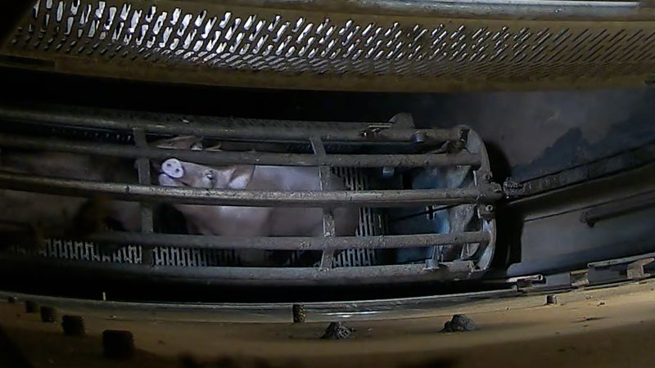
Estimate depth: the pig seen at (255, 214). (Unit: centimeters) 492.8
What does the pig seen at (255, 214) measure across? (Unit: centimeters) 41.3
